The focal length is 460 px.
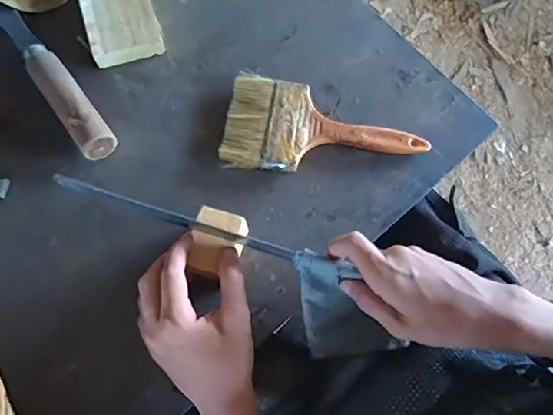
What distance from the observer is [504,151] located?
49.94 inches

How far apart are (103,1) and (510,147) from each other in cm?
117.7

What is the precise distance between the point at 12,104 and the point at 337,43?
0.32 meters

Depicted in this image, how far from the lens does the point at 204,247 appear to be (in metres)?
0.36

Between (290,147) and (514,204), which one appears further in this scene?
(514,204)

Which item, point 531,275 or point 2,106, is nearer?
point 2,106

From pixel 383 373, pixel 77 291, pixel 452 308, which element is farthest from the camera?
pixel 77 291

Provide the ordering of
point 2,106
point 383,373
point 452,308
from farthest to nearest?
1. point 2,106
2. point 383,373
3. point 452,308

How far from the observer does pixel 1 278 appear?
0.39 metres

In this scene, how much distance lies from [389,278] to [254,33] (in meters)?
0.30

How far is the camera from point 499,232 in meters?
1.19

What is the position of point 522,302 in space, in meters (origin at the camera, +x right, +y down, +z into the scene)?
(0.161, 0.062, 0.294)

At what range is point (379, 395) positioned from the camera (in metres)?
0.34

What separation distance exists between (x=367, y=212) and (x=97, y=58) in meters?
0.29

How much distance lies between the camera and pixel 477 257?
0.41 metres

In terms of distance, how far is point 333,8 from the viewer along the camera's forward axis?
479mm

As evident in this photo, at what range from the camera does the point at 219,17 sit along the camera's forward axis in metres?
0.48

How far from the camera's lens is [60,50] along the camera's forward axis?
0.46m

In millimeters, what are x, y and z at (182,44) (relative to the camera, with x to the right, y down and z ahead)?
(-96, -167, 467)

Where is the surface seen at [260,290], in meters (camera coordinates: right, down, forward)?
(-0.013, 0.069, 0.394)

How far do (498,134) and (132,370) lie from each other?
1.23m

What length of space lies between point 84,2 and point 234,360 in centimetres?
37.0

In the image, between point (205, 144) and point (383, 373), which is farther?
point (205, 144)
